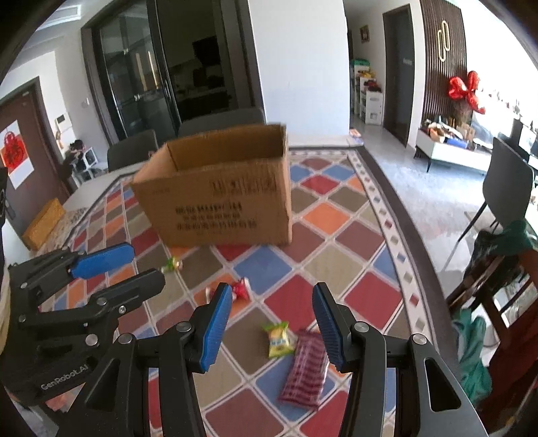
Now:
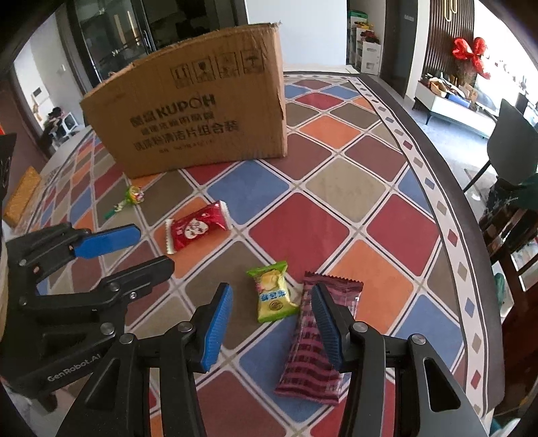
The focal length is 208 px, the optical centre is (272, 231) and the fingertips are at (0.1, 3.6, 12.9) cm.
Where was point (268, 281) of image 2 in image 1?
[275, 333]
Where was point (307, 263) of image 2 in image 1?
[302, 322]
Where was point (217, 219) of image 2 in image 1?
[242, 292]
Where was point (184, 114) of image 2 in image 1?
[218, 212]
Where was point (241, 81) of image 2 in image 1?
[260, 197]
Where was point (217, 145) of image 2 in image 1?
[240, 234]
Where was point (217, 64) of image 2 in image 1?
[243, 184]
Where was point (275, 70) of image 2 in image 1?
[283, 188]
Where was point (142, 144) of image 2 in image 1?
[182, 226]
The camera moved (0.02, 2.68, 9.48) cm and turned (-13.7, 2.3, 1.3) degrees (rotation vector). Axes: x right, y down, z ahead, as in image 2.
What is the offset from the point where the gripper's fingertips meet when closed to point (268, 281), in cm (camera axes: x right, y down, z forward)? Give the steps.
In image 1: (275, 333)
Lens distortion: small
Without the rotation = (275, 333) rotated by (13.7, -2.3, -1.3) degrees = (268, 277)
Parallax in y = 277 - 281 = -4 px, too small to triangulate
Estimated depth ≈ 14.2 cm
Right of the camera = (x - centre x) · depth / focal length = (268 - 272) · 14.2 / 208 = -0.3 cm
Down from the camera = (y - centre y) · depth / focal length = (281 - 231) · 14.2 / 208 = 3.4 cm
Offset = (right, down, depth) - fingertips = (-0.3, 3.4, 14.2) - (0.1, 3.6, 12.9) = (-0.4, -0.2, 1.3) cm
Between the fingers? maybe
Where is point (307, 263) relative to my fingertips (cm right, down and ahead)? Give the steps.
In image 1: (302, 322)
Lens distortion: too large to triangulate
Estimated depth ≈ 16.3 cm
Right of the camera = (x - centre x) · depth / focal length = (307 - 272) · 16.3 / 208 = 2.7 cm
Down from the camera = (y - centre y) · depth / focal length = (263 - 231) · 16.3 / 208 = 2.5 cm
Offset = (right, down, depth) - fingertips = (2.7, 2.5, 16.3) - (0.1, 3.6, 12.9) = (2.6, -1.1, 3.4) cm
Between the fingers? no
